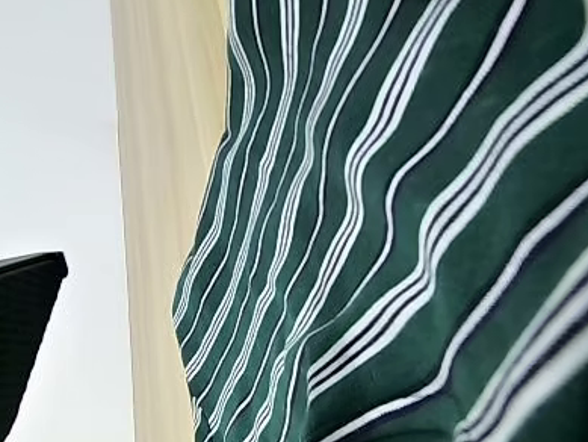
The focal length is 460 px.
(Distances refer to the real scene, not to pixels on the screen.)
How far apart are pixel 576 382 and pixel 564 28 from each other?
0.223ft

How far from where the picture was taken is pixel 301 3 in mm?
173

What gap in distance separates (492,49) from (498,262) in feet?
0.151

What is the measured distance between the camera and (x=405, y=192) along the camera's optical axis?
0.126 meters

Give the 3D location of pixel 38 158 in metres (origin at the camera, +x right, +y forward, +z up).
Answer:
(-0.416, 0.722, 0.102)

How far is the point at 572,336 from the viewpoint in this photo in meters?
0.084

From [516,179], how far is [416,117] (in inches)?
1.36

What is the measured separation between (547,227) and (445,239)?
0.026 meters

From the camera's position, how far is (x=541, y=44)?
10.0cm

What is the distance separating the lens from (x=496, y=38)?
0.109m

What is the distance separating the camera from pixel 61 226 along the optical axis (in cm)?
69.5

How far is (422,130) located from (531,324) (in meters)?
0.053

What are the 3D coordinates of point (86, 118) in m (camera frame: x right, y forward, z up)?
(-0.360, 0.776, 0.178)

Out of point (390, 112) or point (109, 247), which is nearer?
point (390, 112)

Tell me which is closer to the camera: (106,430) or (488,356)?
(488,356)

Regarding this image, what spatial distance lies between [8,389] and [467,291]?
0.298 feet

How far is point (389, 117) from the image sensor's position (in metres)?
0.132

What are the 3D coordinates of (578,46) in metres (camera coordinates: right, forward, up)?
(0.056, 0.094, 0.035)

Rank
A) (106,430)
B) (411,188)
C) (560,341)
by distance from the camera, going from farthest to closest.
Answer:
(106,430)
(411,188)
(560,341)

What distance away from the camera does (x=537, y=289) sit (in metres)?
0.094

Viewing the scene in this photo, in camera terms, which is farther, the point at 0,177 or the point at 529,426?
the point at 0,177

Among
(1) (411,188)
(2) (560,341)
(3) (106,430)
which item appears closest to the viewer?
(2) (560,341)

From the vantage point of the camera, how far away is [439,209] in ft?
0.380
